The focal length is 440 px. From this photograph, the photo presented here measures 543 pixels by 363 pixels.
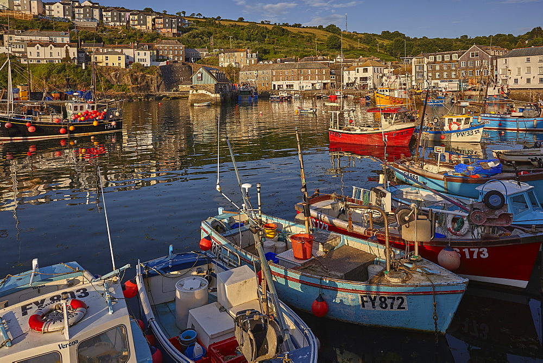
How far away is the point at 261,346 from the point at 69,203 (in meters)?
18.6

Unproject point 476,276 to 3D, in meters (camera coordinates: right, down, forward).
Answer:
(6.25, 2.91, 13.44)

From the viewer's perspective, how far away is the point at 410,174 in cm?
2342

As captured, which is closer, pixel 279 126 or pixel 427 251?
pixel 427 251

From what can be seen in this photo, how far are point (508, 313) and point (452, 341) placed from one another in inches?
96.4

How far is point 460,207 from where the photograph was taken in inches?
605

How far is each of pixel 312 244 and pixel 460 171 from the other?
12.4 metres

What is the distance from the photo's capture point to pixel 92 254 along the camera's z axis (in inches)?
656

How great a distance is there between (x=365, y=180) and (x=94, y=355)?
22839 mm

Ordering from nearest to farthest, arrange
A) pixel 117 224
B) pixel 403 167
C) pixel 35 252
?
pixel 35 252 < pixel 117 224 < pixel 403 167

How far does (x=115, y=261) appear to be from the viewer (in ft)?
52.1

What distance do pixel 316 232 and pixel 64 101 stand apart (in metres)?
46.2

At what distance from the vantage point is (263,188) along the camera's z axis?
1026 inches

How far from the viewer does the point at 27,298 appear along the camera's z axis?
9672 mm

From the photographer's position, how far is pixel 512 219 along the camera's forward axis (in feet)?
47.0

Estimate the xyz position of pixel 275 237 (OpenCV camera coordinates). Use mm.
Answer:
(134, 1837, 14531)

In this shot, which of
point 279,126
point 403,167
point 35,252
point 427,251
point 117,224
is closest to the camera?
point 427,251

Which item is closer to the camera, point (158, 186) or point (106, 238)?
point (106, 238)

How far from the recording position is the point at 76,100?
177 feet

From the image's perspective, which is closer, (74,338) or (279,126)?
(74,338)

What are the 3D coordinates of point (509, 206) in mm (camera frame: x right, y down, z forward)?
(8004, 851, 14836)

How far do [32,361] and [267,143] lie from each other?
124 ft

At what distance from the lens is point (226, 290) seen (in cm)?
962
